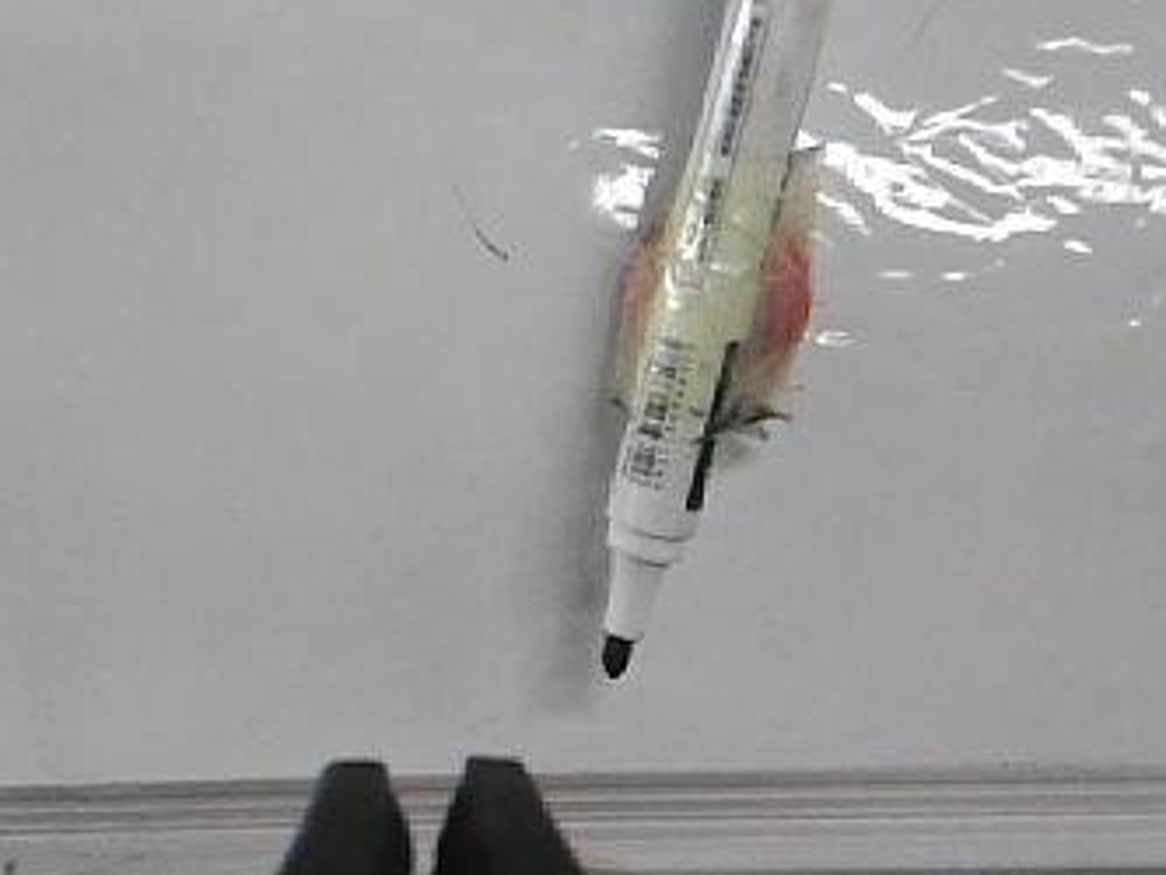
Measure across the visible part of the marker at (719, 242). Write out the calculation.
Actual size ≈ 1.7 cm
Endpoints: (663, 227), (767, 256)
Size in the image = sqrt((767 - 663)^2 + (256 - 227)^2) = 108 px
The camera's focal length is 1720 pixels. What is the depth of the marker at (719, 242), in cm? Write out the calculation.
Distance = focal length * actual size / size in the image = 1720 * 1.7 / 108 = 27.1 cm
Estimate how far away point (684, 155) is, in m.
0.282
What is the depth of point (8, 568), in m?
0.292
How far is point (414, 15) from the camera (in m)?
0.281
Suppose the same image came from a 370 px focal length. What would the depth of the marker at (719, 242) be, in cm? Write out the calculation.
Distance = focal length * actual size / size in the image = 370 * 1.7 / 108 = 5.8 cm
